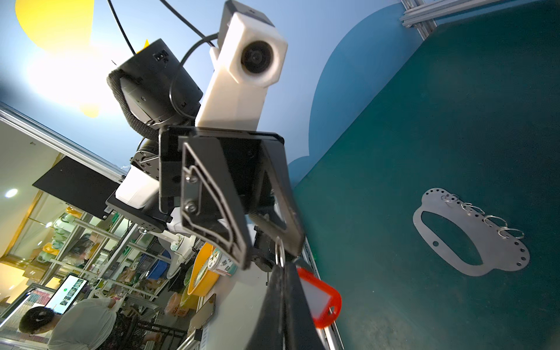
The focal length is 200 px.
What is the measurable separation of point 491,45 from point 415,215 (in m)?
0.412

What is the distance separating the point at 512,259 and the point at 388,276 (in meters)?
0.161

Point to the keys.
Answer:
(321, 299)

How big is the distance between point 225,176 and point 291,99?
609mm

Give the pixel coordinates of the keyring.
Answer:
(279, 251)

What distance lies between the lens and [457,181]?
0.347m

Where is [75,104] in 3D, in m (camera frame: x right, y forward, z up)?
(-0.631, 0.596, 0.156)

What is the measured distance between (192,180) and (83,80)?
72.1 cm

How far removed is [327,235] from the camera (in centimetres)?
50.6

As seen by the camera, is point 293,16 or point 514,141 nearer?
point 514,141

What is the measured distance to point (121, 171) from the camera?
68.0 cm

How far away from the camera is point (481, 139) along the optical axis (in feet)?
1.164

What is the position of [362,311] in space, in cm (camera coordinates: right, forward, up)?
(14.4, 35.0, -25.5)

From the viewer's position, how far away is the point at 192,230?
14.0cm

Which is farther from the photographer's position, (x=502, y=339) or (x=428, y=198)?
(x=428, y=198)

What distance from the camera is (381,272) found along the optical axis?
361mm

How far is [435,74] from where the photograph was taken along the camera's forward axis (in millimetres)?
525

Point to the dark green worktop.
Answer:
(454,121)

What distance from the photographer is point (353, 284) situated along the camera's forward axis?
390 mm

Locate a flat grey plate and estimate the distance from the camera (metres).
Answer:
[503,251], 0.260 metres

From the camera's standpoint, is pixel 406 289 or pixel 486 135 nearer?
pixel 406 289
